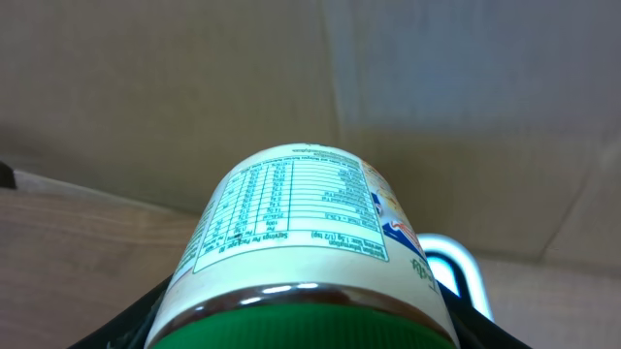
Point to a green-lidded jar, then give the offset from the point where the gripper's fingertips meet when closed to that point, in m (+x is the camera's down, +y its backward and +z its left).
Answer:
(290, 228), offset (-0.023, 0.029, 0.003)

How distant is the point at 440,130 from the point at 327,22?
9.0cm

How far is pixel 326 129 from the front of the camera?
21.2cm

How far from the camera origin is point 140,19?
0.194 m

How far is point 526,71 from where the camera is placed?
0.148 m

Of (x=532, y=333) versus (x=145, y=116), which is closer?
(x=532, y=333)

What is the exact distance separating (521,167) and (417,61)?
95 millimetres

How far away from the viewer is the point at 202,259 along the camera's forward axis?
6.7 centimetres

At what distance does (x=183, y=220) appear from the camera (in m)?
0.347

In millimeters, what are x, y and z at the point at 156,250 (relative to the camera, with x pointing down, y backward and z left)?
(80, -325, 157)

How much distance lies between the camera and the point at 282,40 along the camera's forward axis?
0.173 metres

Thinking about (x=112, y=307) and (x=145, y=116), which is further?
(x=112, y=307)

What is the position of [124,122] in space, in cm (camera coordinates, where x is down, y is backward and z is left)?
(-4.5, -28.0, 16.4)

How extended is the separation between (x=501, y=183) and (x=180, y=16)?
223 mm

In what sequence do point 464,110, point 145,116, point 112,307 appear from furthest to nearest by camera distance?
point 112,307 → point 145,116 → point 464,110

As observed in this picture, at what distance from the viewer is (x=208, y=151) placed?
27.0 centimetres

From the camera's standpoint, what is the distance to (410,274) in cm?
6.4

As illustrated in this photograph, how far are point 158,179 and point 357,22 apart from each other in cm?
27.0
